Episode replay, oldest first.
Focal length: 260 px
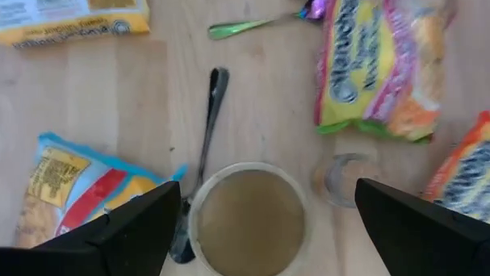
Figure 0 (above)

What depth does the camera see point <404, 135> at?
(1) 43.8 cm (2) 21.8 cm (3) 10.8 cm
(2) 21.8 cm
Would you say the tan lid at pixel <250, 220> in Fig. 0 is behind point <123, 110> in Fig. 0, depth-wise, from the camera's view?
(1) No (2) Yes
(1) No
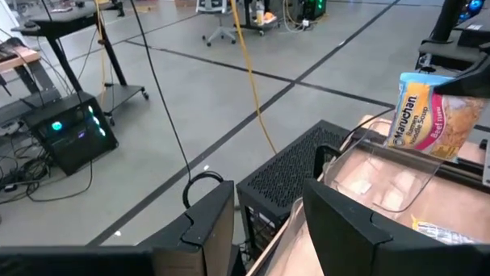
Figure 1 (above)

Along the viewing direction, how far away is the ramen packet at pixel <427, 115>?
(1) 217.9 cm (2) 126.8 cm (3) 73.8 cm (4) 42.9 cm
(4) 42.9 cm
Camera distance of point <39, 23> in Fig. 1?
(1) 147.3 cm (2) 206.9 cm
(2) 206.9 cm
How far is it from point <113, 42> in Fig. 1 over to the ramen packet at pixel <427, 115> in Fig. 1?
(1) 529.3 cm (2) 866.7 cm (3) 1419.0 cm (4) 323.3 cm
(1) 529.3 cm
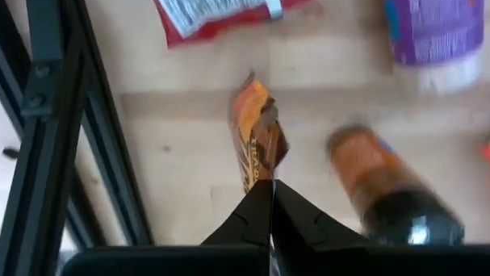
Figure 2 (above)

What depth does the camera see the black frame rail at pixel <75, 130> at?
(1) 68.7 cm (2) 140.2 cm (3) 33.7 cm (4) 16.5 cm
(4) 16.5 cm
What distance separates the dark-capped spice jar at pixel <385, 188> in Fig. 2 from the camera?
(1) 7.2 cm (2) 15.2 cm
(2) 15.2 cm
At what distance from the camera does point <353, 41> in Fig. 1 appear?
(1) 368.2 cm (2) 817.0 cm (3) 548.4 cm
(1) 368.2 cm
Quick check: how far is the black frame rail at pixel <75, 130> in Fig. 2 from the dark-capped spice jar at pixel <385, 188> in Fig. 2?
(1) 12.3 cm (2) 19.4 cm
(2) 19.4 cm
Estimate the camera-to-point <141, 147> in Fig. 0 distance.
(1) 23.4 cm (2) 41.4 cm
(1) 23.4 cm
